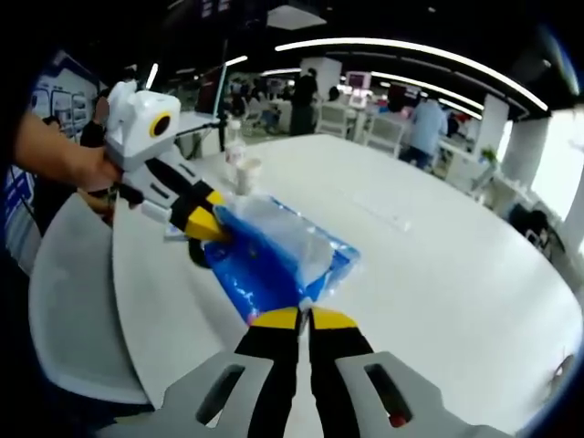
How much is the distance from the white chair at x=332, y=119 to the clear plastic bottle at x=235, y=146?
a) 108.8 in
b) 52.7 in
a
